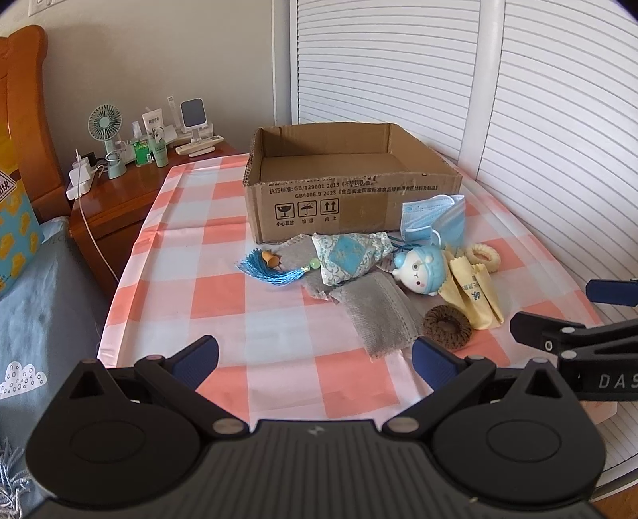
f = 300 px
Query: Camera distance of the wooden nightstand at <119, 200>?
Result: 559 mm
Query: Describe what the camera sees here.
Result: A table with a red-and-white checked cloth holds a cardboard box and a pile of small items, including grey cloth pouches, a blue face mask and hair ties. A bed and a wooden nightstand with a small fan are on the left, and white louvered doors are on the right. Black gripper parts with blue tips fill the bottom of the view.
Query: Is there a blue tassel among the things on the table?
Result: Yes, a blue tassel lies at the left side of the pile.
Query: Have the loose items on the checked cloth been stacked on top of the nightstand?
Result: No, the loose items are lying in a pile on the checked cloth.
